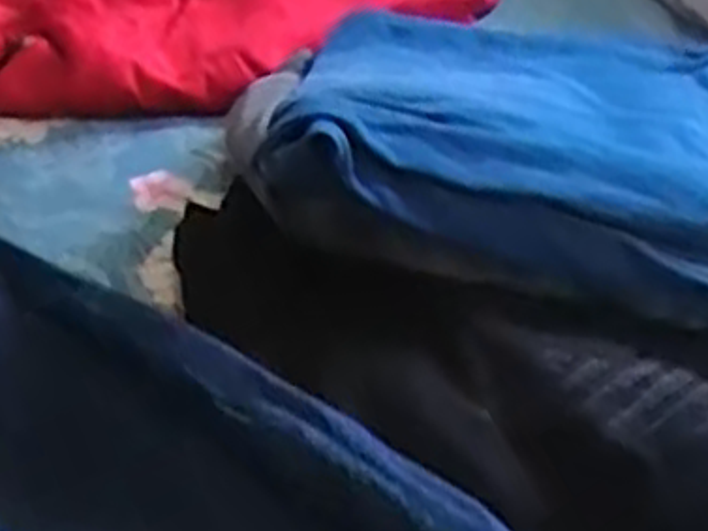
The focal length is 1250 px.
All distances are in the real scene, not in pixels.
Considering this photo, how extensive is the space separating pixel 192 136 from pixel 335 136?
230 mm

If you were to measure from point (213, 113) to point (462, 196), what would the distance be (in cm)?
23.9

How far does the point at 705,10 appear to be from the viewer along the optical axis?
0.812 m

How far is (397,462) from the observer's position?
43.1 centimetres

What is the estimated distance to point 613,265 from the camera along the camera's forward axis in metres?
0.535

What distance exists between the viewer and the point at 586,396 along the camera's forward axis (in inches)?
19.30

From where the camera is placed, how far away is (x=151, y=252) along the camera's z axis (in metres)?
0.627

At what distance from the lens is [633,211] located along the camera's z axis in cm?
52.9

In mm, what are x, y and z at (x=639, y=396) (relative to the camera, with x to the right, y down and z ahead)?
(110, 50, 498)

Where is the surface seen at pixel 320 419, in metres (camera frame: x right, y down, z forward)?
(-0.012, 0.052, 0.434)

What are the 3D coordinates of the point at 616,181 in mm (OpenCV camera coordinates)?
(111, -36, 535)

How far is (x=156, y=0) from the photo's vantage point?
789 millimetres

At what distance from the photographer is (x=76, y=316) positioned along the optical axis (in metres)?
0.438

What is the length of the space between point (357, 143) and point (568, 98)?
0.178 m

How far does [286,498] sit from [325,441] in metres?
0.023

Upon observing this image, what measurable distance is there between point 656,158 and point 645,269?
0.187 feet

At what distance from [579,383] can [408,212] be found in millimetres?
92

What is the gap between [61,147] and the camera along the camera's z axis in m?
0.680
